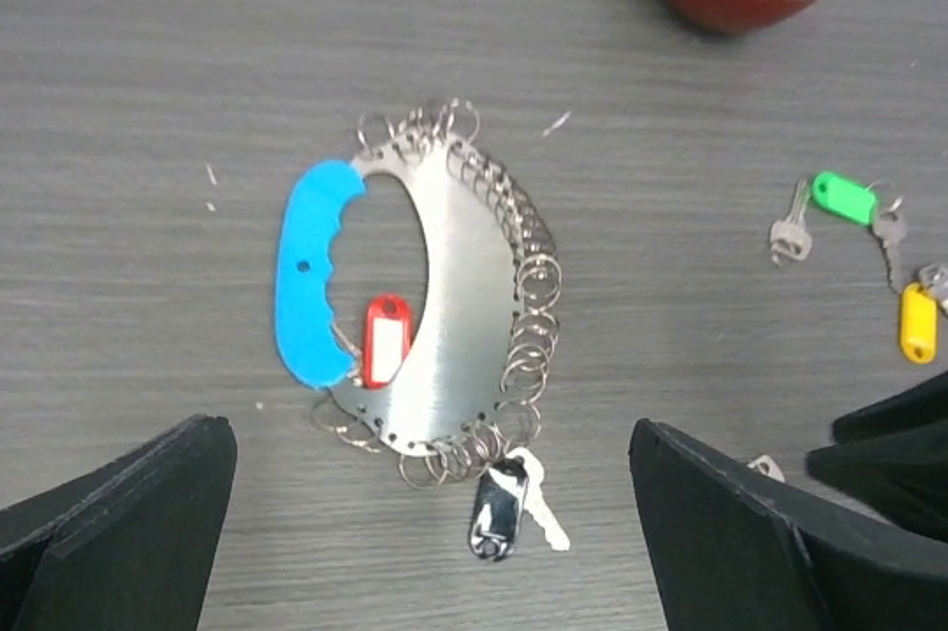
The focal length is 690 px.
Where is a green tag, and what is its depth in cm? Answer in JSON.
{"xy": [838, 195], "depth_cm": 39.6}
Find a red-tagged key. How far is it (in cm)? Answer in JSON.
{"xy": [387, 313], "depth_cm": 33.3}
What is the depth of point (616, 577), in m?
0.325
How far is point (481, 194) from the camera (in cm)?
36.2
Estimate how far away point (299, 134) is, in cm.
35.3
